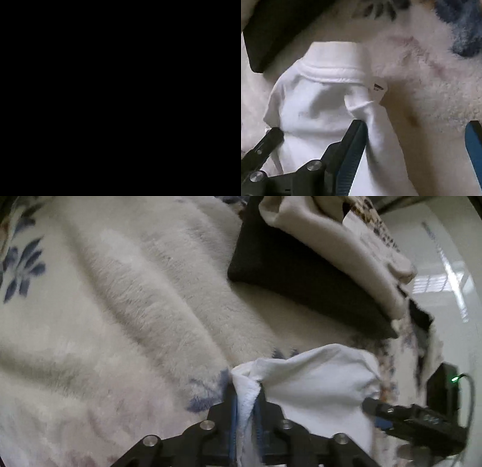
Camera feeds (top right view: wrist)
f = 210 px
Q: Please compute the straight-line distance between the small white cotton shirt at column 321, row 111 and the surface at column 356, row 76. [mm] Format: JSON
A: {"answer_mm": 47}
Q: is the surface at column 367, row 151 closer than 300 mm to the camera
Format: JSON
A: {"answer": true}
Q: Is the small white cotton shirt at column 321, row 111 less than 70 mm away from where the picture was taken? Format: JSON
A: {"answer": false}
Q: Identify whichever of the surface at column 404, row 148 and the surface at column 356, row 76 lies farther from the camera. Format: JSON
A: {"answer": "surface at column 404, row 148"}
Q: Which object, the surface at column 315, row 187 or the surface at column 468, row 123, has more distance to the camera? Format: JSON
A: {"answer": "surface at column 468, row 123"}
